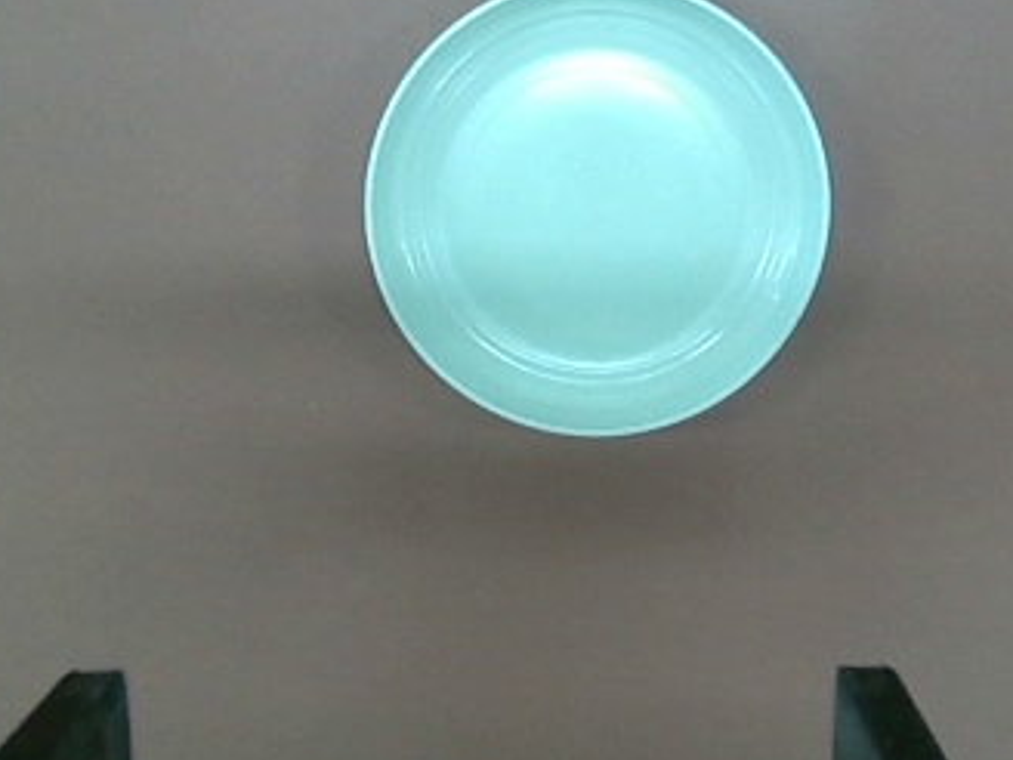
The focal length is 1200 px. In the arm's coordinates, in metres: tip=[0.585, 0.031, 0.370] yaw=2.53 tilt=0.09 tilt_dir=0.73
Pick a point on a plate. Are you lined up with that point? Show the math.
Plate: at (594, 183)
Going straight down, the gripper lands at: (553, 237)
Offset right in the image ≈ 0.018 m
Offset up in the image ≈ 0.023 m
Image right, in the arm's axes = (cos(yaw), sin(yaw)) = (cos(2.53), sin(2.53)) = (-0.819, 0.574)
Image up, in the arm's axes = (-sin(yaw), cos(yaw)) = (-0.574, -0.819)
Move = offset right × image right + offset up × image up = 0.018 × (-0.819, 0.574) + 0.023 × (-0.574, -0.819) = (-0.028, -0.009) m
Goal = tip + move = (0.585, 0.031) + (-0.028, -0.009) = (0.557, 0.022) m
Distance to move = √((-0.028)² + (-0.009)²) = 0.029 m
Lined up (within 0.02 m)? 0.029 ≥ 0.02, so no
